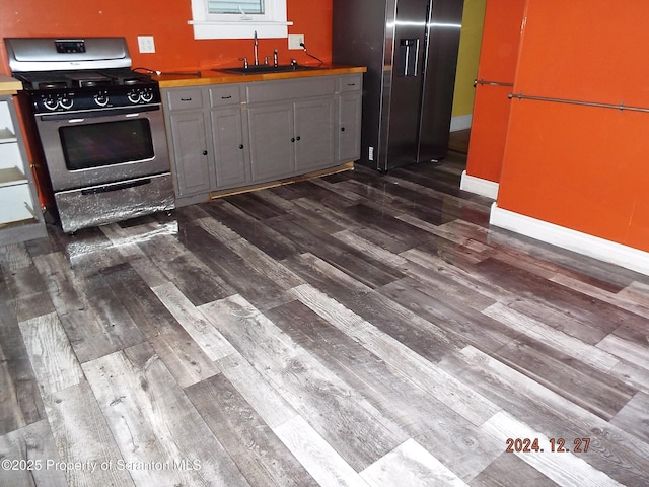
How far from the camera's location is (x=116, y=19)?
352cm

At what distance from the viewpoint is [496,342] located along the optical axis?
2.24 metres

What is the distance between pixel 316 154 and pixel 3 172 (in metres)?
2.34

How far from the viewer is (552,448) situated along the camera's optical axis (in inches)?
66.7

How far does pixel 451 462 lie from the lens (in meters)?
1.64

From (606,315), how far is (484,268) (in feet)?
2.22

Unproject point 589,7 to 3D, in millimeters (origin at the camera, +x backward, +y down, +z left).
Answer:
(-2736, -1297, -1458)

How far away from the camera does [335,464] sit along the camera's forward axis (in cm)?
163

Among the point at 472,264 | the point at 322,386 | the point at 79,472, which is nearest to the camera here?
the point at 79,472

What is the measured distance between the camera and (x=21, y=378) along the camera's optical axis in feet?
6.54

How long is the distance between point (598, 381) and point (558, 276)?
3.02 feet

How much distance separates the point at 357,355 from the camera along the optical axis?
2150 millimetres

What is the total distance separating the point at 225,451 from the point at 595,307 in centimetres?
194

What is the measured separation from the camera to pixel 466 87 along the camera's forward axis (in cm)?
600

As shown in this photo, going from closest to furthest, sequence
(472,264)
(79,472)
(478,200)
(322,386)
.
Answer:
(79,472), (322,386), (472,264), (478,200)

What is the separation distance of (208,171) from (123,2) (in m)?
1.31

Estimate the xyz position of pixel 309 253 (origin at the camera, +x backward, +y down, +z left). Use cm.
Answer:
(-308, 6, 9)

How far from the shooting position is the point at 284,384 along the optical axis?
1982 mm

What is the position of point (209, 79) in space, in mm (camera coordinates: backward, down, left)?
(-3518, -1158, 814)

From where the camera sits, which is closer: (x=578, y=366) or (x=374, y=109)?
(x=578, y=366)

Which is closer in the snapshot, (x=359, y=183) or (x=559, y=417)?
(x=559, y=417)

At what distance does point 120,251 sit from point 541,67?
281 centimetres

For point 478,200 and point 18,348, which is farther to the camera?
point 478,200
